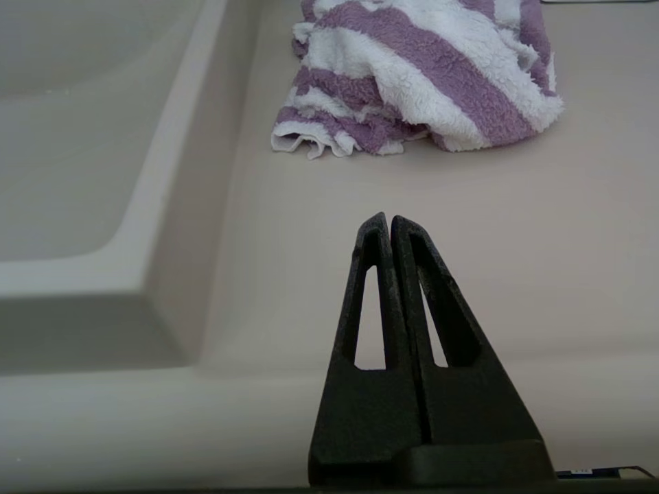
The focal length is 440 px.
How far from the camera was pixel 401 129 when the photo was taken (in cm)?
27.4

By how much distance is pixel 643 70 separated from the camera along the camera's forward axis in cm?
32.6

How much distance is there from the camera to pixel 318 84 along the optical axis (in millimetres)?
275

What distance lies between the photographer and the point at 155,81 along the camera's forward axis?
1.218ft

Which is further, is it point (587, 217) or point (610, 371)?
point (587, 217)

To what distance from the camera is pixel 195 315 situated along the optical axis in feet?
0.668

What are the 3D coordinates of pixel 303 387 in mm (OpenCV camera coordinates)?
(-10, 58, 184)

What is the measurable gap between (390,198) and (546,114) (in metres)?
0.110

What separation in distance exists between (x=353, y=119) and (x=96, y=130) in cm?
24.0

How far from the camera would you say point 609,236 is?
23.0 centimetres

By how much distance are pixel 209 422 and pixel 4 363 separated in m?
0.090

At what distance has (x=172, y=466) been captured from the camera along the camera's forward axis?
17.8cm

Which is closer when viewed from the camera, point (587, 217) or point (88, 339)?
point (88, 339)

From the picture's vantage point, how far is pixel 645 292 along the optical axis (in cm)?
20.7

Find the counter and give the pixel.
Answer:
(572, 226)

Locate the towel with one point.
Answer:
(421, 76)

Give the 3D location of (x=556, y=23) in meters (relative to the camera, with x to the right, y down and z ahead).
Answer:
(0.202, -0.199, 0.377)

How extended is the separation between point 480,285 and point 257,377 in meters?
0.115

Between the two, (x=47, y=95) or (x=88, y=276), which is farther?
(x=47, y=95)
